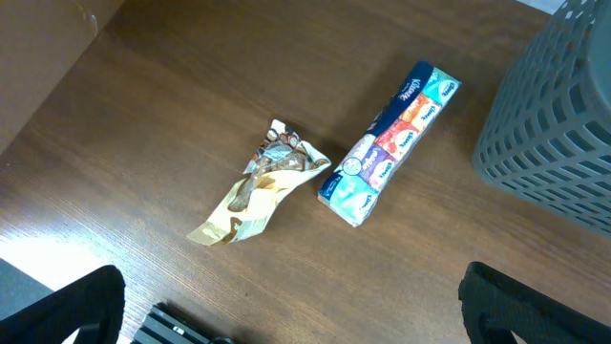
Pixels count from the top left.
[request] If I drew a straight line from the surface at column 389, row 107 to the surface at column 130, row 231, how long would it be in centimeters?
[reply] 43.2 cm
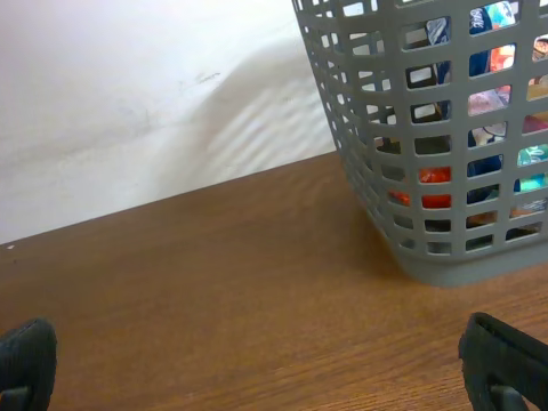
[request] If I drew a straight line from the surface at column 254, row 59 to the surface at column 357, row 323, how long would it be in centimeters?
[reply] 40.0 cm
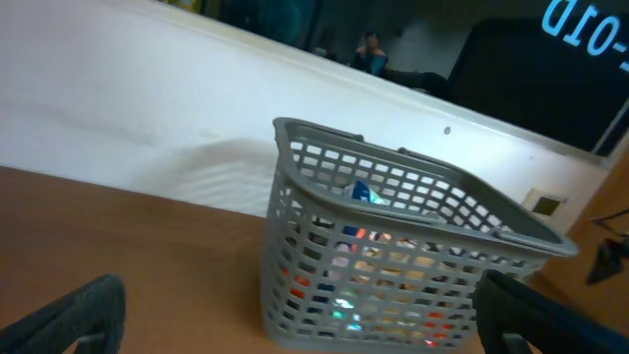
[request] If I drew a straight line from the surface at column 533, row 234 to the surface at column 331, row 31, how long would it be in centimeters?
[reply] 53.9 cm
